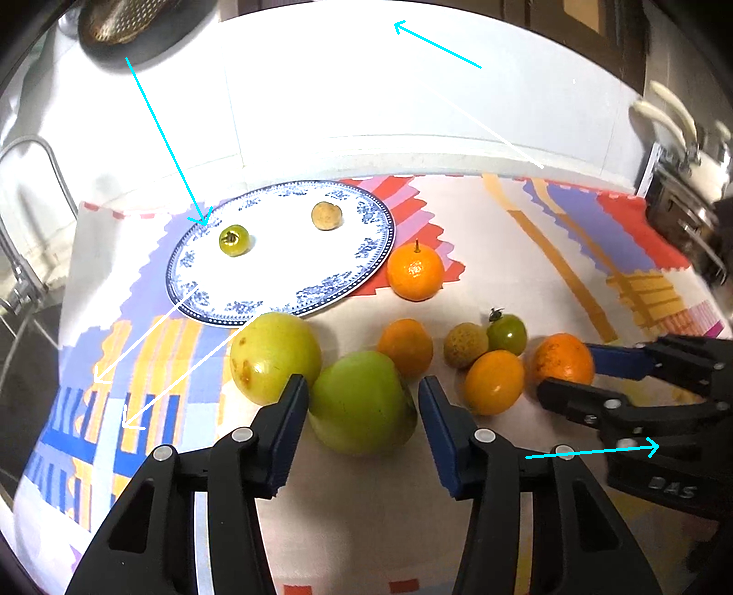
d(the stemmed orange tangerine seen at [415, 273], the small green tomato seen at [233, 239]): 15.8 centimeters
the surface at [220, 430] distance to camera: 13.7 centimeters
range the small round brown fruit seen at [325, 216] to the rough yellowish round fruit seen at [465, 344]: 16.6 centimeters
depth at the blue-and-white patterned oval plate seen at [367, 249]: 22.1 centimeters
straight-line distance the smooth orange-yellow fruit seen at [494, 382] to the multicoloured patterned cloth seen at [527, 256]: 16.4 centimeters
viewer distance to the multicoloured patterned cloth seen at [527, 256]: 23.1 centimeters
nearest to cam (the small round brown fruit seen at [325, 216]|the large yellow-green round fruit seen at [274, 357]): The large yellow-green round fruit
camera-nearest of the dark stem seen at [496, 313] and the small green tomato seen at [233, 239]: The dark stem
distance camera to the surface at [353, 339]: 17.8 centimeters
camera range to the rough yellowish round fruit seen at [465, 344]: 14.9 centimeters
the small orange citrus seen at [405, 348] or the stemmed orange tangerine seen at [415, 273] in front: The small orange citrus
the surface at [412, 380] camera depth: 15.6 centimeters
